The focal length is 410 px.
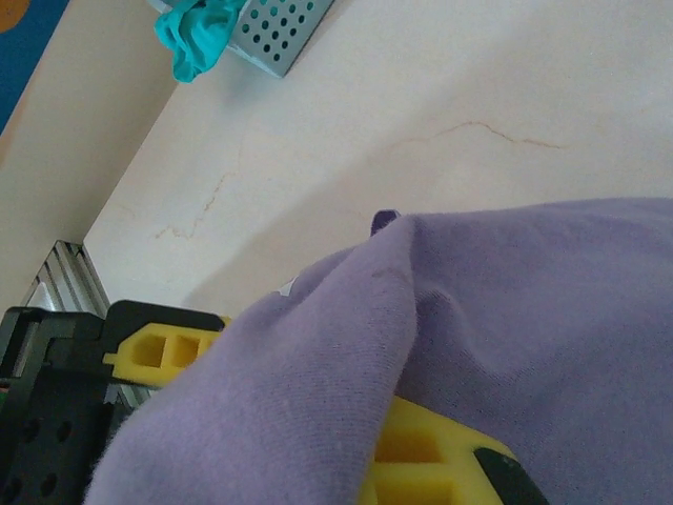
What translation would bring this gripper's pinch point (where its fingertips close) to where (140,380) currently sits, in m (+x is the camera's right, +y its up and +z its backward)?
(-0.065, -0.008, -0.041)

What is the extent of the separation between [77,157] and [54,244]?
15.6 centimetres

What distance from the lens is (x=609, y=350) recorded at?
16.6cm

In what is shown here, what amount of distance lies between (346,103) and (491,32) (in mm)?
135

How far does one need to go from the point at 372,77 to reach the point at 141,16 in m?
0.38

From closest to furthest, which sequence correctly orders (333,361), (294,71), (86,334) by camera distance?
(333,361), (86,334), (294,71)

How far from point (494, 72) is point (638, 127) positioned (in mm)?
108

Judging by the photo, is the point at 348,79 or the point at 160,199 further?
the point at 160,199

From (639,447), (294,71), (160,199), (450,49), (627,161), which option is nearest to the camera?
(639,447)

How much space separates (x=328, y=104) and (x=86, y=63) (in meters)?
0.37

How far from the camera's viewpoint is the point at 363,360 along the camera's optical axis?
6.7 cm

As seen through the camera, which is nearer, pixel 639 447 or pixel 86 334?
pixel 86 334

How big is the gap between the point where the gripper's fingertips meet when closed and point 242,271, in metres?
0.33

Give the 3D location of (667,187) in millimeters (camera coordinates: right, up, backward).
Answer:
(194, 38, -239)

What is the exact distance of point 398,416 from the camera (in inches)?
2.88

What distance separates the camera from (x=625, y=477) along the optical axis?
15.9 cm

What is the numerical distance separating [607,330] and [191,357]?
16.4 centimetres

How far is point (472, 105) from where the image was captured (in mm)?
318

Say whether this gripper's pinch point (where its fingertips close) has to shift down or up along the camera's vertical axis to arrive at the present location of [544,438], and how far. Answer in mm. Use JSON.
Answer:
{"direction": "down", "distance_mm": 35}

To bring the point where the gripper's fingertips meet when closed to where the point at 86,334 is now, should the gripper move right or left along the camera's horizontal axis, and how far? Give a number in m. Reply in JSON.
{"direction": "left", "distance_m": 0.085}

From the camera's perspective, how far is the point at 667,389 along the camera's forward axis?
0.17m

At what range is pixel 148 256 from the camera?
1.673 ft

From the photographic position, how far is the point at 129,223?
55.2 centimetres

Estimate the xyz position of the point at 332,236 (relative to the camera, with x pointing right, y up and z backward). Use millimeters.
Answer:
(-1, 14, -363)

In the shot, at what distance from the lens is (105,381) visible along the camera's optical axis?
15.1cm

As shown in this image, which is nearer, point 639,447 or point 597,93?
point 639,447

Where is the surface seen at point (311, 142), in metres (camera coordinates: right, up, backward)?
(-0.022, 0.107, -0.402)
